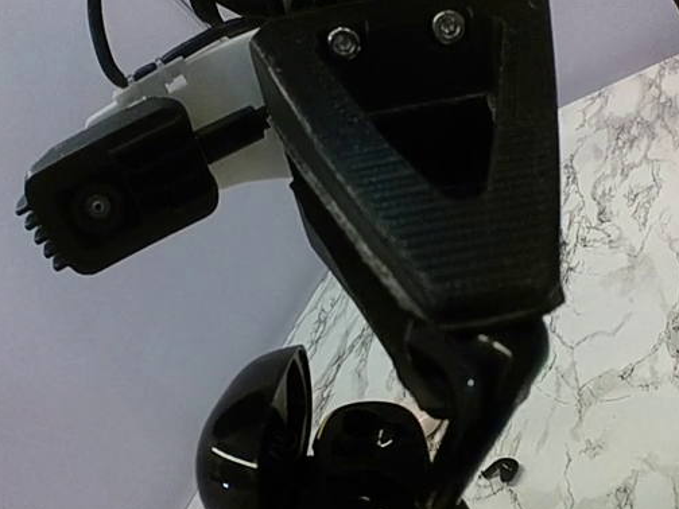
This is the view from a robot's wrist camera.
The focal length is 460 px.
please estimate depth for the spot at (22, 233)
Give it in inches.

22.4 inches.

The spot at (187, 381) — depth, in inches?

Roughly 26.6 inches from the viewpoint.

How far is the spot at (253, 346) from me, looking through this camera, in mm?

About 762 millimetres.

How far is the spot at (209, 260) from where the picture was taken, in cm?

Looks like 75.4 centimetres.

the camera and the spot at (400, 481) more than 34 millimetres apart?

Yes.

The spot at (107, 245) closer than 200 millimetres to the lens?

Yes.

